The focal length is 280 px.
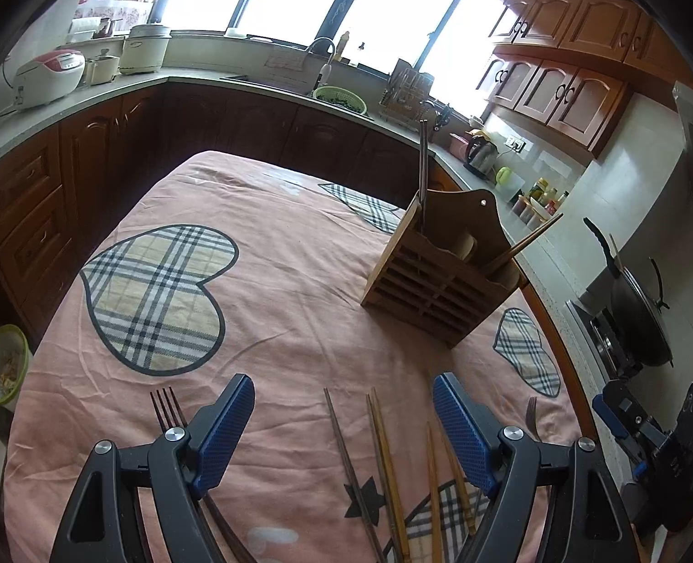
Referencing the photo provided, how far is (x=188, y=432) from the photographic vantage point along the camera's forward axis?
6.7cm

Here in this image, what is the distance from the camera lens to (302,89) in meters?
1.369

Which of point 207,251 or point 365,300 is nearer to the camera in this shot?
point 207,251

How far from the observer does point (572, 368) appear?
1.467 ft

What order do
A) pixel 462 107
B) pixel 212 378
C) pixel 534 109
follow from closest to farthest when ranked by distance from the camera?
pixel 212 378 < pixel 534 109 < pixel 462 107

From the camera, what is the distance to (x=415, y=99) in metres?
1.421

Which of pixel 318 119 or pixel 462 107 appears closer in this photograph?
pixel 318 119

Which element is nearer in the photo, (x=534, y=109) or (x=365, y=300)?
(x=365, y=300)

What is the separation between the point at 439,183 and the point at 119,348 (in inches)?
51.90

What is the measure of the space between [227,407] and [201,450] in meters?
0.023

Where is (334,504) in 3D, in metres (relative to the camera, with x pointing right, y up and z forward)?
(-0.009, -0.175, 0.171)

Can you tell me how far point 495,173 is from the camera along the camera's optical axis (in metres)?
1.476

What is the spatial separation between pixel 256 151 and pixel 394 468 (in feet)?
4.540

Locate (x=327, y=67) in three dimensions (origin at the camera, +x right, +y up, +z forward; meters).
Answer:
(-0.102, 1.241, 1.274)

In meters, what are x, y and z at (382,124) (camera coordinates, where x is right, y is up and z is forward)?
(0.187, 0.814, 1.283)

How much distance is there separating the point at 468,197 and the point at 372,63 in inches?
68.44

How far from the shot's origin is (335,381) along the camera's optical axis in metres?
0.258

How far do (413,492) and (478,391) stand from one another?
0.568 ft

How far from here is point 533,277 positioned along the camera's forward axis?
0.620 meters

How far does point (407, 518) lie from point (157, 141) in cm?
165.1

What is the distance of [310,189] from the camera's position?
1.701ft

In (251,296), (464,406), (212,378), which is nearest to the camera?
(464,406)

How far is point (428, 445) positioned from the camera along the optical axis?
240mm
